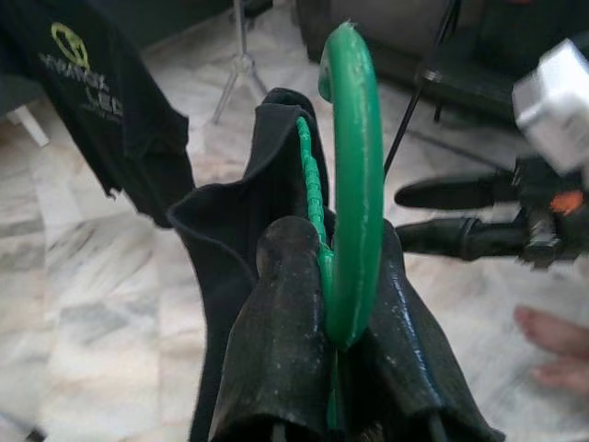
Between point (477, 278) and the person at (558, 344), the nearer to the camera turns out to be the person at (558, 344).
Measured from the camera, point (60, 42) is 61.8 cm away.
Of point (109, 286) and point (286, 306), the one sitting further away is point (109, 286).
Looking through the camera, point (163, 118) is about 67.3 cm away.
